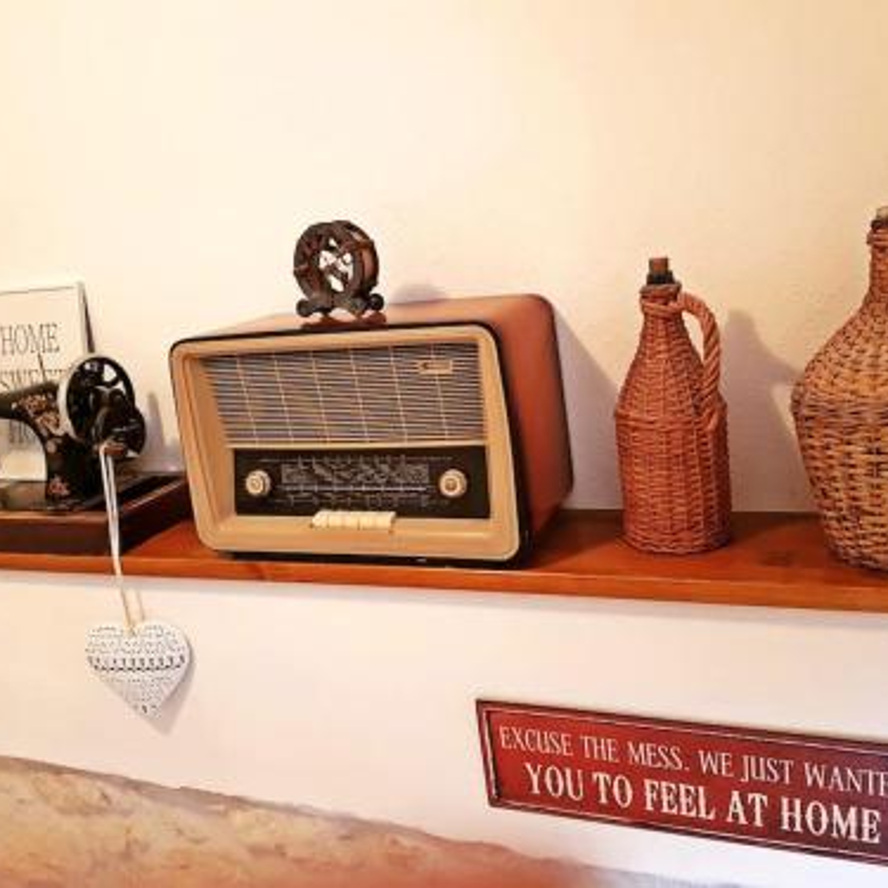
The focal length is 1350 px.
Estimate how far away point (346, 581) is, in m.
1.801
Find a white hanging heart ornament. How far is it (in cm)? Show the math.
Location: (140, 661)
Endpoints: (86, 642), (183, 676)
Apparent size = sqrt((183 - 86)^2 + (676 - 642)^2) = 103 px
True size: about 14.9 cm
Depth = focal length * true size / apparent size = 1350 * 14.9 / 103 = 195.3 cm
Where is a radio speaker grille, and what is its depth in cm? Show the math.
Location: (349, 394)
Endpoints: (216, 396), (481, 394)
Apparent size = sqrt((481 - 216)^2 + (396 - 394)^2) = 265 px
True size: about 34.5 cm
Depth = focal length * true size / apparent size = 1350 * 34.5 / 265 = 175.8 cm
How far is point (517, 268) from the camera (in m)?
1.873
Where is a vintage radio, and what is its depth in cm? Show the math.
Location: (380, 429)
Endpoints: (185, 439), (564, 425)
Apparent size = sqrt((564 - 185)^2 + (439 - 425)^2) = 379 px
True size: about 49.4 cm
Depth = focal length * true size / apparent size = 1350 * 49.4 / 379 = 176.0 cm
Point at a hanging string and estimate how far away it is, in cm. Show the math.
Location: (114, 538)
Endpoints: (103, 444), (133, 633)
Apparent size = sqrt((133 - 103)^2 + (633 - 444)^2) = 191 px
True size: about 27.8 cm
Depth = focal length * true size / apparent size = 1350 * 27.8 / 191 = 196.5 cm
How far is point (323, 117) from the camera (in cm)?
191.0
